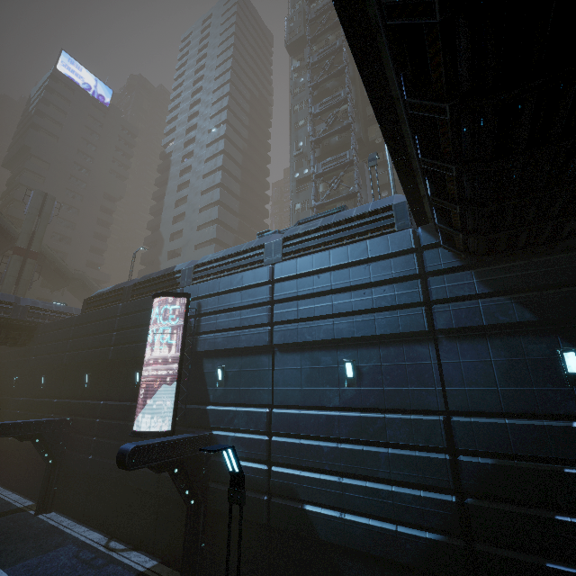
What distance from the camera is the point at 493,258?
27.6 feet

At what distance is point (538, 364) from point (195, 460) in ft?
38.0

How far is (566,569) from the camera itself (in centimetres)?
612

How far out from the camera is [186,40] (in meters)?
62.7

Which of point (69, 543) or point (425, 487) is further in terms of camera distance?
point (69, 543)

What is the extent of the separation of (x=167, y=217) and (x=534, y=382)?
48.5 m

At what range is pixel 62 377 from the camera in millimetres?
20641

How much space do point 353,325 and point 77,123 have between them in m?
71.4

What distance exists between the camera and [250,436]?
11016 millimetres

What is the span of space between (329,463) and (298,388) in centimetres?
261

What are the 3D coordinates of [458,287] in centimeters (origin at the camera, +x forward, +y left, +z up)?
(868, -514, 1)

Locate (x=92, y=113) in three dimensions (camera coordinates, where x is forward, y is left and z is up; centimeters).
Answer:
(5891, 4004, 3562)

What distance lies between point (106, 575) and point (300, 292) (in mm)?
12963

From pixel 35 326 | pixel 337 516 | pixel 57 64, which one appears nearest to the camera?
pixel 337 516

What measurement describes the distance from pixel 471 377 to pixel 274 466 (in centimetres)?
714

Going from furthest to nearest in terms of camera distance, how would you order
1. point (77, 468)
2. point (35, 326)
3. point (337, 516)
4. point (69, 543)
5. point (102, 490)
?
point (35, 326), point (77, 468), point (102, 490), point (69, 543), point (337, 516)

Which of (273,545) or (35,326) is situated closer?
(273,545)

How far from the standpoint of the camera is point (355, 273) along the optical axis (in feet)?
34.8

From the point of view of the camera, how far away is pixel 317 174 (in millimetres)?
28484

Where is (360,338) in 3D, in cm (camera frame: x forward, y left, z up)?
(990, -249, -175)

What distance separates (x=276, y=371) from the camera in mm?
11445

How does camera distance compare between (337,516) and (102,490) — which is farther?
(102,490)

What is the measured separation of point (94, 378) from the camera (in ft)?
60.3
